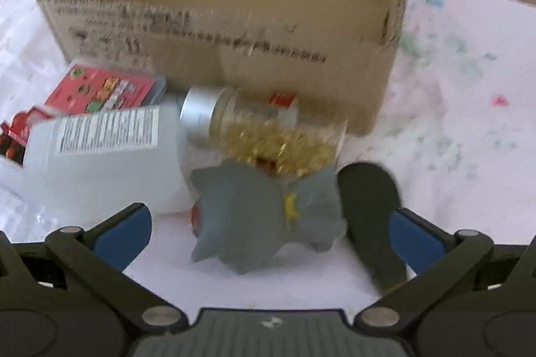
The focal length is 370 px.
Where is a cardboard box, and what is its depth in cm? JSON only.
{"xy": [266, 23], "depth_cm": 18.8}
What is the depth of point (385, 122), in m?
0.246
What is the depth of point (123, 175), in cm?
16.5
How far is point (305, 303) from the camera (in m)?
0.177
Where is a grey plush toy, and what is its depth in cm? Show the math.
Position in the image: (249, 214)
Edges: (200, 217), (343, 217)
Size in pixels = 343 - 200 = 143 px
True size: about 6.7 cm
Distance = focal length * true size / size in pixels = 370 * 6.7 / 143 = 17.3 cm
